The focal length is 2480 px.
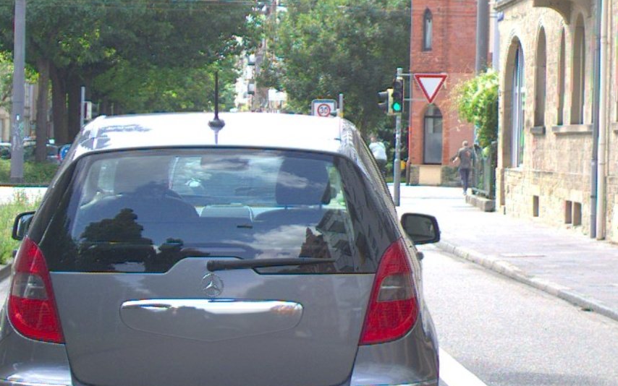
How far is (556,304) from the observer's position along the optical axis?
79.4 ft

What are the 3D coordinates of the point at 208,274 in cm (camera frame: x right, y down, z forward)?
(-37, 30, 906)

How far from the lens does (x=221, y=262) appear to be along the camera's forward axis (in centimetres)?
910

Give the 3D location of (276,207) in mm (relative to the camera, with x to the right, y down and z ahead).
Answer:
(-119, 51, 9075)

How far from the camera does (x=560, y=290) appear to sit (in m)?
27.4

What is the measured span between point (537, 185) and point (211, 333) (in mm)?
42135

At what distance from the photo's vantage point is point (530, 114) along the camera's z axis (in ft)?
175

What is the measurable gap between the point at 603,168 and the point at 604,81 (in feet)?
5.97

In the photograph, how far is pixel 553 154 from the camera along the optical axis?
4856cm

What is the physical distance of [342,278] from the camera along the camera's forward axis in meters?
9.10

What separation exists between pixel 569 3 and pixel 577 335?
931 inches

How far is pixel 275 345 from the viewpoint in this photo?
907cm

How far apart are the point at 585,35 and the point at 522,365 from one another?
92.3 ft

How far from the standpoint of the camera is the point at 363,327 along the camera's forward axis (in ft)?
29.9

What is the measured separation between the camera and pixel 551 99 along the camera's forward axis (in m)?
48.9

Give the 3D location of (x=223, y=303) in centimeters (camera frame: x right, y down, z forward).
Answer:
(-31, 40, 909)

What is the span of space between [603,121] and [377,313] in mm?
34413
